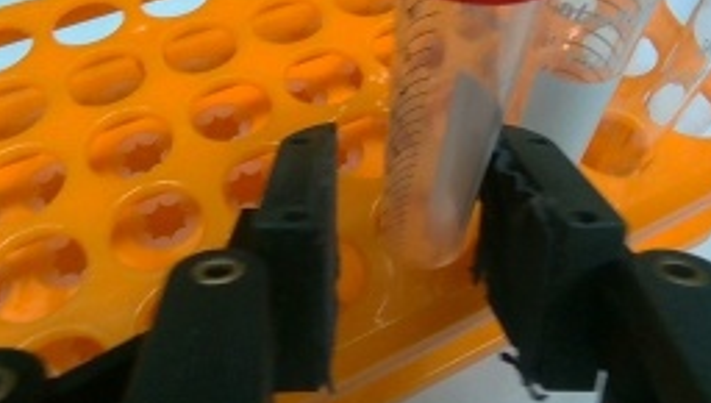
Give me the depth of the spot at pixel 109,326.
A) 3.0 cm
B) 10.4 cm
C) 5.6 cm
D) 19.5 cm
B
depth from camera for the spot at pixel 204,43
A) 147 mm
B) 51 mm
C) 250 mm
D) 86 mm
A
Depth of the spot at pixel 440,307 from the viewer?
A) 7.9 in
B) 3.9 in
B
